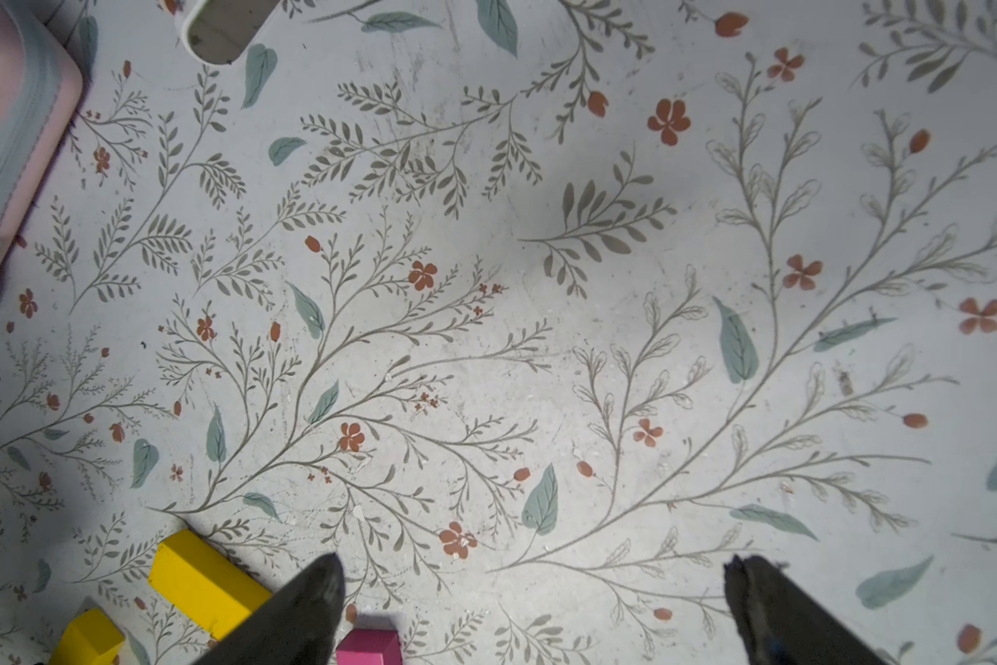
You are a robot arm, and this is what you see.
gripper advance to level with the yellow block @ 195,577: 0.081 m
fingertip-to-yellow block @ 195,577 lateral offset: 0.195 m to the left
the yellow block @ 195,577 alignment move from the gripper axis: 0.195 m to the left; 0.117 m down
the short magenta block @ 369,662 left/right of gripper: left
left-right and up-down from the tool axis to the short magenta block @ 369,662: 0.091 m to the left; 0.136 m down
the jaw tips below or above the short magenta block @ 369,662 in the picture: above
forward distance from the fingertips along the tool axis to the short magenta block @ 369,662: 0.053 m
